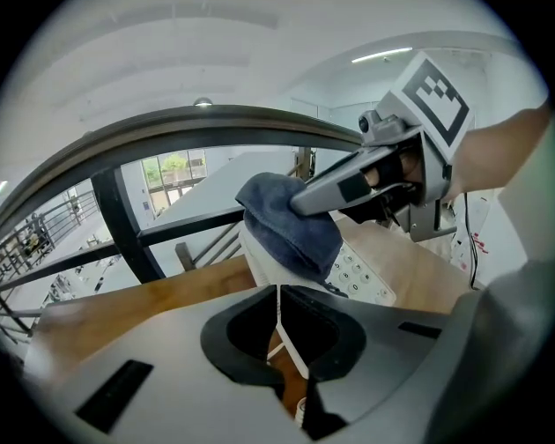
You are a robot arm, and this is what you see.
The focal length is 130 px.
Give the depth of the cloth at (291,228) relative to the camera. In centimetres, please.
~14.0 centimetres
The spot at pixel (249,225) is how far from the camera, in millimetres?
~156 millimetres
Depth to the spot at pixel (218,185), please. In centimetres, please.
~179.4 centimetres
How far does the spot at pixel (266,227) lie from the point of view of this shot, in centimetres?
~14.9 centimetres
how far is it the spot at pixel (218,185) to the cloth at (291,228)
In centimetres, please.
~194.5 centimetres
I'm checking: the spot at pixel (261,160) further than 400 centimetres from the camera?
No
